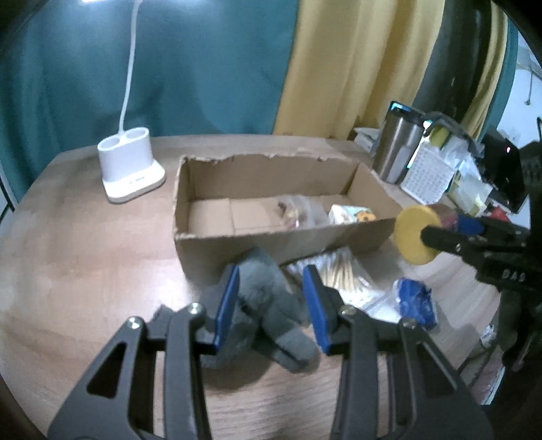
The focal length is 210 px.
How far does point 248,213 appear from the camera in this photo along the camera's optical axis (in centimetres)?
26.8

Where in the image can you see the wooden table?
(85, 271)

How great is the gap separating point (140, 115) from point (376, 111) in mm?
649

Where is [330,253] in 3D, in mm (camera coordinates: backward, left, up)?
(-204, -63, -35)

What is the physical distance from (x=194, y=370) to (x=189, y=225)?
0.205 m

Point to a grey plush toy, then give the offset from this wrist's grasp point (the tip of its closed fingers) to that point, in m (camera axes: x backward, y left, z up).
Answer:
(264, 305), offset (-0.020, 0.003, -0.031)

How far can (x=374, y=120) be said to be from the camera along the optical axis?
53.7 cm

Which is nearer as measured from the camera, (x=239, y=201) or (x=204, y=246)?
(x=204, y=246)

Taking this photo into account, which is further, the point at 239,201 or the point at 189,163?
the point at 239,201

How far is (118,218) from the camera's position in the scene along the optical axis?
227 millimetres

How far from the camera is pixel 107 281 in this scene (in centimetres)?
16.5

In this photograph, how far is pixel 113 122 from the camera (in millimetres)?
339

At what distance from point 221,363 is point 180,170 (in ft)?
0.615

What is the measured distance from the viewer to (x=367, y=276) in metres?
0.177

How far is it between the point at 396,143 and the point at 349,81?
210 mm

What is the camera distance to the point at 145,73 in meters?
0.288

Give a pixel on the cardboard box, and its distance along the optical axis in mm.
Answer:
(271, 237), 172 mm

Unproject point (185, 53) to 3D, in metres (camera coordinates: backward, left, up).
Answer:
(-0.285, 0.164, 0.325)

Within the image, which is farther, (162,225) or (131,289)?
(162,225)

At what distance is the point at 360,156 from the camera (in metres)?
0.486
